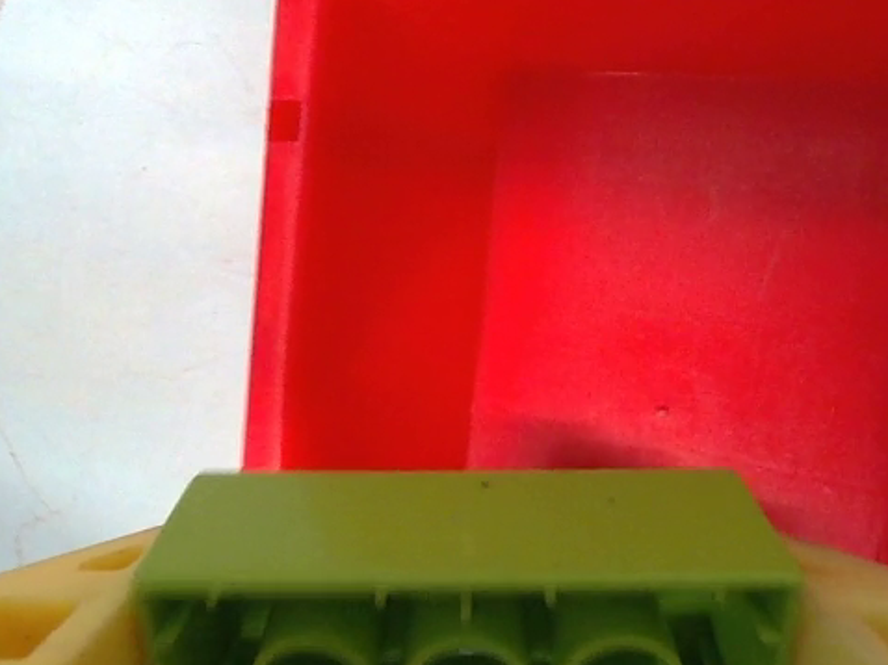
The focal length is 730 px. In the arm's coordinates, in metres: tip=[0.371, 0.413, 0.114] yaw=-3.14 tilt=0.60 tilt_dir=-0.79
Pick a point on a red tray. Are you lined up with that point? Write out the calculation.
Red tray: at (664, 168)
Where the gripper would land if lowered vertically: (465, 563)
Offset right in the image: about 0.008 m
Offset up in the image: about 0.061 m
Image right, in the arm's axes = (cos(yaw), sin(yaw)) = (cos(-3.14), sin(-3.14)) = (-1.000, -0.002)
Image up, in the arm's axes = (-sin(yaw), cos(yaw)) = (0.002, -1.000)
Move = offset right * image right + offset up * image up = 0.008 * (-1.000, -0.002) + 0.061 * (0.002, -1.000) = (-0.008, -0.061) m
New position = tip + move = (0.371, 0.413) + (-0.008, -0.061) = (0.363, 0.352) m
Distance to move = sqrt((-0.008)^2 + (-0.061)^2) = 0.062 m
Lined up (within 0.02 m)? 0.062 >= 0.02, so no
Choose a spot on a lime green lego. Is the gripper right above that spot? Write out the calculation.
Lime green lego: at (573, 608)
Where the gripper would land if lowered vertically: (465, 563)
Offset right in the image: about 0.019 m
Offset up in the image: about 0.003 m
Image right, in the arm's axes = (cos(yaw), sin(yaw)) = (cos(-3.14), sin(-3.14)) = (-1.000, -0.002)
Image up, in the arm's axes = (-sin(yaw), cos(yaw)) = (0.002, -1.000)
Move = offset right * image right + offset up * image up = 0.019 * (-1.000, -0.002) + 0.003 * (0.002, -1.000) = (-0.019, -0.003) m
New position = tip + move = (0.371, 0.413) + (-0.019, -0.003) = (0.352, 0.410) m
Distance to move = sqrt((-0.019)^2 + (-0.003)^2) = 0.019 m
Lined up (within 0.02 m)? 0.019 < 0.02, so yes
